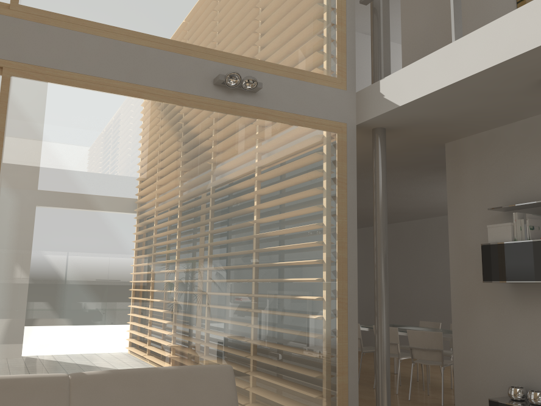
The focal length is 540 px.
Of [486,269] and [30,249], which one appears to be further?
[486,269]

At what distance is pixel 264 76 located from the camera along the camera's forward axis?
4.36 meters

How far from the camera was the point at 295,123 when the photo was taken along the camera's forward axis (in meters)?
4.44

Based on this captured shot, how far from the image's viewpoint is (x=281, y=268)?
13.8ft

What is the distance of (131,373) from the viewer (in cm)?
284

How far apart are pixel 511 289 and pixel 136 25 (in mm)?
3620

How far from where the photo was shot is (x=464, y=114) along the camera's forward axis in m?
4.37

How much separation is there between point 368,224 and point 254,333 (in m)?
8.18

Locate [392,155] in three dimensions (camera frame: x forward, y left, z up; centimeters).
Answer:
(579, -131, 51)

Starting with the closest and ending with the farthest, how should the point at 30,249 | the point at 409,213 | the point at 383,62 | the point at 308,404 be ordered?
1. the point at 30,249
2. the point at 308,404
3. the point at 383,62
4. the point at 409,213

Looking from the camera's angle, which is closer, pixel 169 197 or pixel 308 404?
pixel 169 197

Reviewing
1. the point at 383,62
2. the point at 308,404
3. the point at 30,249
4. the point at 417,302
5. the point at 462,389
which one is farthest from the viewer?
the point at 417,302

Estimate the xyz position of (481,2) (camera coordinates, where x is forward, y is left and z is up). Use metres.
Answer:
(4.99, -1.98, 1.88)

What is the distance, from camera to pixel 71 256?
11.6ft

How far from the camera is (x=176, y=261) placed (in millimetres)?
3844

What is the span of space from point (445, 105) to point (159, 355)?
9.22ft

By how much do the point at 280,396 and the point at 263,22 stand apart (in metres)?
2.96

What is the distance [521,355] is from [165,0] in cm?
392

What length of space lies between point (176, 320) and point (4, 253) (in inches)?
46.7

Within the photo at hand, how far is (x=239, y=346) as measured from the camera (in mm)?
3971

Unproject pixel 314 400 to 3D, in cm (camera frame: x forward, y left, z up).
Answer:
(419, -34, -152)

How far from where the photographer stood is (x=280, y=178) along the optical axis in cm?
431

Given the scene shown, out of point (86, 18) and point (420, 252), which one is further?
point (420, 252)
